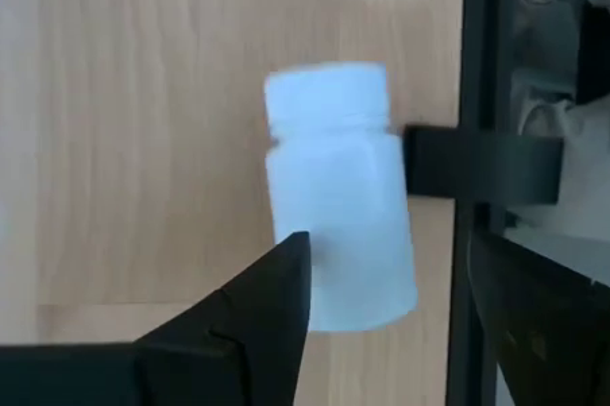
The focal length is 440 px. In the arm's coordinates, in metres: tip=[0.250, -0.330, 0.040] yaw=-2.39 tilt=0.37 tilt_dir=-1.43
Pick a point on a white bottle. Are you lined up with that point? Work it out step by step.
White bottle: pixel (335, 158)
Where the gripper would land: (379, 238)
Gap right in the image ≈ -0.011 m
Gap up in the image ≈ 0.022 m
Image right, in the arm's axes = (cos(yaw), sin(yaw)) = (cos(-2.39), sin(-2.39)) = (-0.731, -0.683)
Image up, in the arm's axes = (-sin(yaw), cos(yaw)) = (0.683, -0.731)
Move = gap right × image right + gap up × image up = -0.011 × (-0.731, -0.683) + 0.022 × (0.683, -0.731) = (0.023, -0.009) m
Goal = tip + move = (0.250, -0.330) + (0.023, -0.009) = (0.273, -0.339) m
Distance to move = √(0.023² + (-0.009)²) = 0.025 m
Lined up (within 0.02 m)? 0.025 ≥ 0.02, so no
